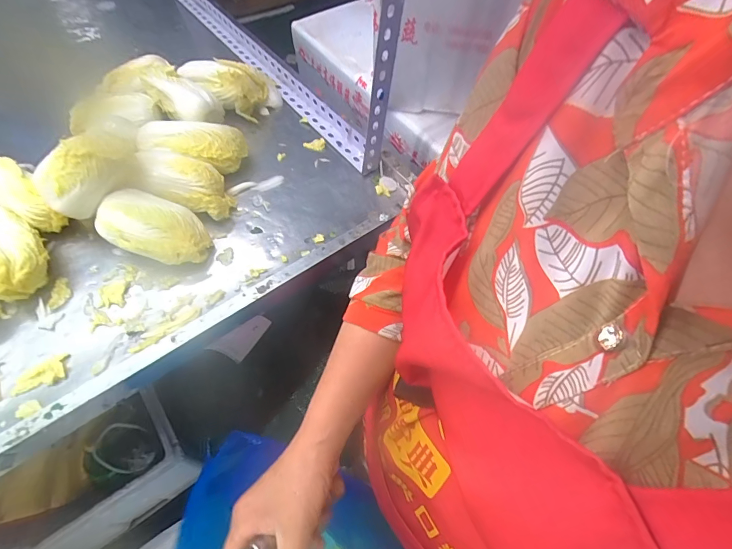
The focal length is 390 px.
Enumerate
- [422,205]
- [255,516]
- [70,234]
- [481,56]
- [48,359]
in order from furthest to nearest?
1. [481,56]
2. [70,234]
3. [48,359]
4. [255,516]
5. [422,205]

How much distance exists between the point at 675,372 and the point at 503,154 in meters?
0.124

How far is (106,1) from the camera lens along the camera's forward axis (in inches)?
33.66

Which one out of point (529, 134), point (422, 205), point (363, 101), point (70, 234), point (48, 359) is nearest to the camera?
point (529, 134)

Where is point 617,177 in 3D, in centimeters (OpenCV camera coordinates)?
(10.8, -4.2, 16.6)

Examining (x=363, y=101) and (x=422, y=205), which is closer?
(x=422, y=205)

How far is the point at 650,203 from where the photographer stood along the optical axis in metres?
0.145

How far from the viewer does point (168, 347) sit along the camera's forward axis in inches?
17.60

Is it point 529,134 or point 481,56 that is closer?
point 529,134

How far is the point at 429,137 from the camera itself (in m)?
0.698

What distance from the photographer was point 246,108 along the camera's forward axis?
678 millimetres

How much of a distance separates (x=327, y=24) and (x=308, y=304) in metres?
0.654

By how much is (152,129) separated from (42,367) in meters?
0.353

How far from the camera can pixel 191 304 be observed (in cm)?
50.0

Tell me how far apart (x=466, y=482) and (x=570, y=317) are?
0.372 feet

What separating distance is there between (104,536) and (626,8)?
1.088m

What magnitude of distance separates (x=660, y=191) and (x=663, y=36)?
0.062 meters

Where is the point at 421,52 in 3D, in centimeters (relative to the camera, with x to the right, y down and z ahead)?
(9.1, -36.0, 63.0)

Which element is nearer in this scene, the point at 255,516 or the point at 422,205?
the point at 422,205

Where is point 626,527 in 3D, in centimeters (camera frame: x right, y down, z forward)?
(10.1, 9.7, 15.0)

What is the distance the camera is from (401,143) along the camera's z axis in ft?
2.462

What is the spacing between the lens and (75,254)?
1.782 ft

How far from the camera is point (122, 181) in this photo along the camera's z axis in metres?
0.500
